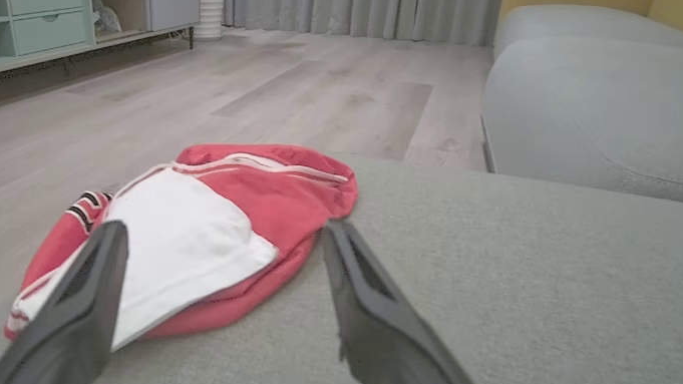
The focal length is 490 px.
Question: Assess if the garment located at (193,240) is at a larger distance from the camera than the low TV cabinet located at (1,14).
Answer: no

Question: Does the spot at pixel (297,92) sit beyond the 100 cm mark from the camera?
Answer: yes

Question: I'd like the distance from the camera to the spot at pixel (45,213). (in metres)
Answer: 1.030 m

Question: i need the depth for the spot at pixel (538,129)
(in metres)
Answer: 0.955 m

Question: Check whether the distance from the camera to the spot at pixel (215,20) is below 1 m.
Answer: no

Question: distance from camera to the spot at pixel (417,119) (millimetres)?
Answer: 1940 mm

